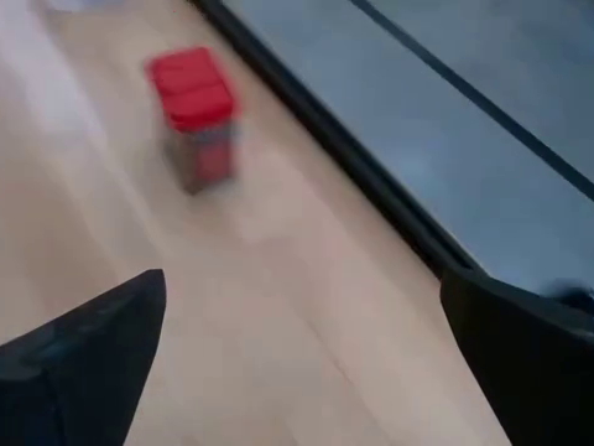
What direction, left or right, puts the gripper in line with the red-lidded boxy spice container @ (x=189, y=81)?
From what I can see, left.
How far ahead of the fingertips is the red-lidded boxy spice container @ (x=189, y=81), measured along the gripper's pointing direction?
About 17.3 cm.
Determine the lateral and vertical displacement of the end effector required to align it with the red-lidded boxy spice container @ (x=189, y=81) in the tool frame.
Move the gripper 5.7 cm to the left and 5.2 cm up.
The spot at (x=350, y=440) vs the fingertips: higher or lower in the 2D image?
In the 2D image, the spot at (x=350, y=440) appears lower than the fingertips.
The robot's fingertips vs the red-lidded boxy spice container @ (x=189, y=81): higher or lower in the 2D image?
In the 2D image, the robot's fingertips appear lower than the red-lidded boxy spice container @ (x=189, y=81).
